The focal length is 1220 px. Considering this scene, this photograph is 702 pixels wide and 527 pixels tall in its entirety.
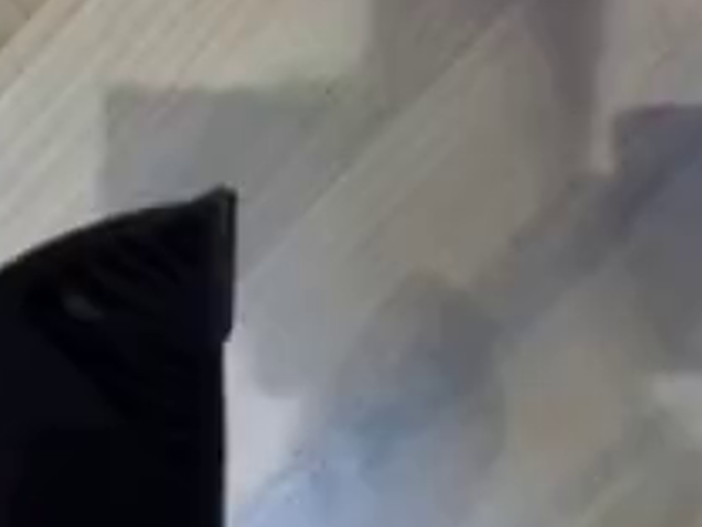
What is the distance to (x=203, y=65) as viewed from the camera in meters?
0.326

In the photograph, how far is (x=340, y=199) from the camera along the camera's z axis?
33.6 centimetres

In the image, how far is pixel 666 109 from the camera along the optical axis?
336mm

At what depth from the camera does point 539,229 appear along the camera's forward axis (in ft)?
1.118

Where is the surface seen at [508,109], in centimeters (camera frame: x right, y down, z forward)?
(4.2, -4.2, 33.3)

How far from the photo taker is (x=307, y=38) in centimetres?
32.6

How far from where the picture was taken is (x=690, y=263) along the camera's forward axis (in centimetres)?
34.5

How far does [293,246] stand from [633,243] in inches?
3.63

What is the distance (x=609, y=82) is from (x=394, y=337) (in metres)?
0.091

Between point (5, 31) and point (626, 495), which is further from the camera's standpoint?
point (626, 495)

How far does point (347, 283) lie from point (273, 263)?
0.069 ft

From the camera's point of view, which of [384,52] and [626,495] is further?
[626,495]

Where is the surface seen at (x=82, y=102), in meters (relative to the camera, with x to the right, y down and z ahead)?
(-0.073, -0.044, 0.327)

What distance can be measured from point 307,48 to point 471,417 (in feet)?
0.370

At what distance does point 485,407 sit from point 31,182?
141mm

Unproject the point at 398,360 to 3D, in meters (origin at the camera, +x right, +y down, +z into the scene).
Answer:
(0.013, 0.027, 0.347)

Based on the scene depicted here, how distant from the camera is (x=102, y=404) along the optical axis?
0.143 meters

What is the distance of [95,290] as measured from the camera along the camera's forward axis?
16.4cm

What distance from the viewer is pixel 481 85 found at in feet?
1.088

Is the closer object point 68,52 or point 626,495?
point 68,52

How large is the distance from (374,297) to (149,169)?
2.81 inches
